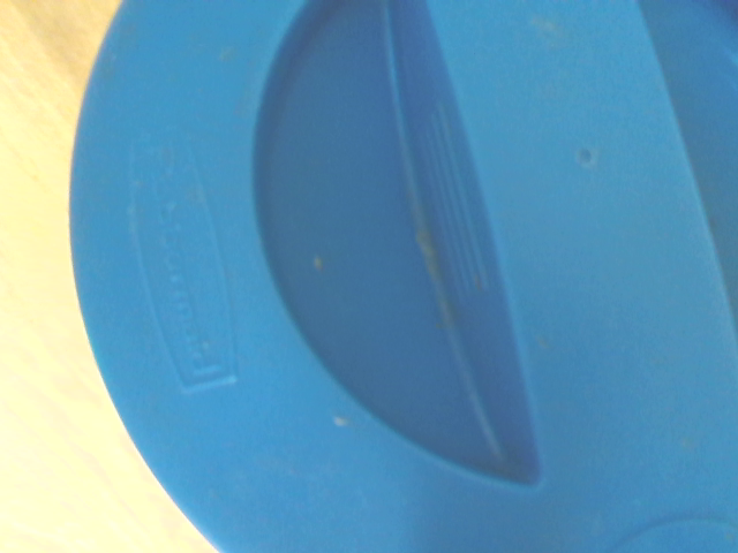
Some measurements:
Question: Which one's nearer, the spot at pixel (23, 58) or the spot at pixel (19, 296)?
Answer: Of the spot at pixel (23, 58) and the spot at pixel (19, 296), nearest the camera position is the spot at pixel (23, 58).

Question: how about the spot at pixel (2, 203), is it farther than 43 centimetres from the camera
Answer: No

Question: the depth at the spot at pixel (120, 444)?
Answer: Along the camera's viewing axis, the spot at pixel (120, 444) is 42.0 centimetres out.

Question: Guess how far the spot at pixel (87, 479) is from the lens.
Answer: The camera is separated from the spot at pixel (87, 479) by 42.5 centimetres.

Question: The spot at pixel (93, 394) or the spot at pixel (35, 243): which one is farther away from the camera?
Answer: For the spot at pixel (93, 394) versus the spot at pixel (35, 243), the deeper object is the spot at pixel (93, 394).

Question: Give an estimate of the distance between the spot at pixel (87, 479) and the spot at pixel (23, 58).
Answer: The straight-line distance between the spot at pixel (87, 479) and the spot at pixel (23, 58) is 25.8 centimetres.

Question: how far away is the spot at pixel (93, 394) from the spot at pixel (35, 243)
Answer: The vector from the spot at pixel (35, 243) to the spot at pixel (93, 394) has a length of 10.6 centimetres.

